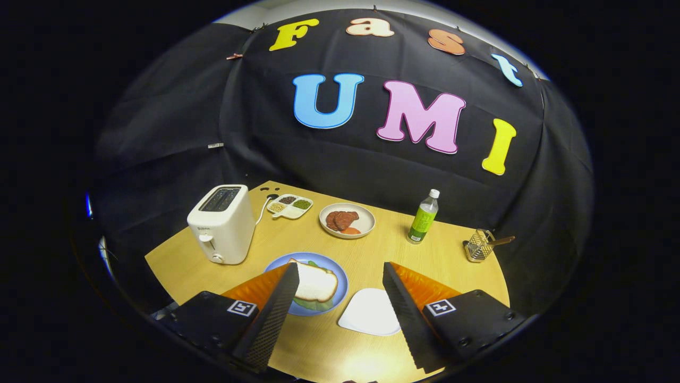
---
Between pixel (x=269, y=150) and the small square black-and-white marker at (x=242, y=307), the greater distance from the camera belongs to pixel (x=269, y=150).
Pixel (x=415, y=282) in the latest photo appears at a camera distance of 10.3 cm.
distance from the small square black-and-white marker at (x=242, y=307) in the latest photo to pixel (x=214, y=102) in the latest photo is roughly 118.8 cm
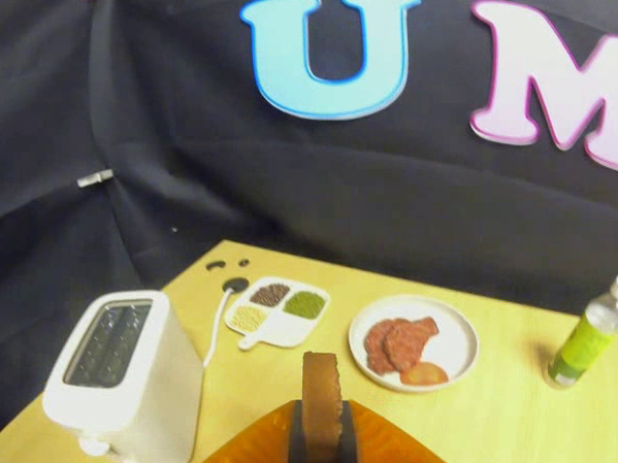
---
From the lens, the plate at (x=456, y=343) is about 46.5 cm away.
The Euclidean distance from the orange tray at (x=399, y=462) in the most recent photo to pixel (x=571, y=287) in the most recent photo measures 64.9 cm.
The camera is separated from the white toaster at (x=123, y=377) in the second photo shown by 26.5 cm.
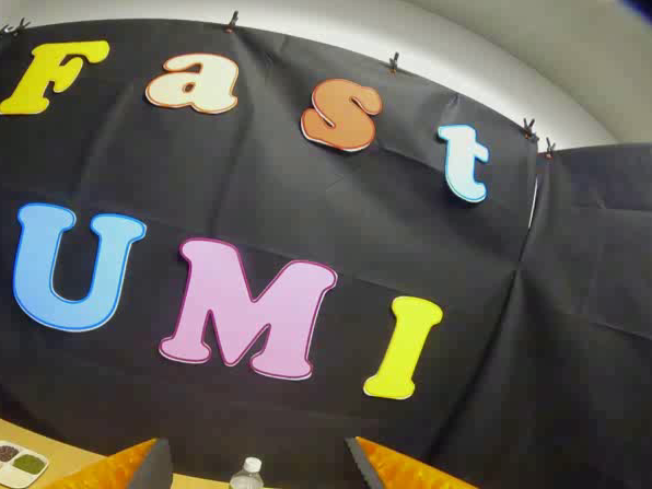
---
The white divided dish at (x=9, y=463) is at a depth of 36.1 cm.
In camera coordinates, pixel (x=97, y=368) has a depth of 62.9 cm.
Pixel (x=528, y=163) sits 103.3 cm from the camera.
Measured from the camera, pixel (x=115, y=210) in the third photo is 68.5 cm away.
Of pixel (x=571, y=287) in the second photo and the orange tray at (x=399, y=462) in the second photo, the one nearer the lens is the orange tray at (x=399, y=462) in the second photo.
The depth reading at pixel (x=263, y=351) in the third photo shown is 72.7 cm.
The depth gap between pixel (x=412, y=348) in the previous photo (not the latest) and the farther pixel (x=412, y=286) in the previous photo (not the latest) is 18.7 cm.
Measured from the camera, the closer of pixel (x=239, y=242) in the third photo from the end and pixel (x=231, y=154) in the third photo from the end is pixel (x=239, y=242) in the third photo from the end.
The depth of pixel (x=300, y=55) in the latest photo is 87.3 cm.
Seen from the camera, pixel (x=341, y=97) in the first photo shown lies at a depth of 60.6 cm.
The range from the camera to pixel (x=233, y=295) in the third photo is 72.5 cm.
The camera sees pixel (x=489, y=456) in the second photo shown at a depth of 27.8 cm.
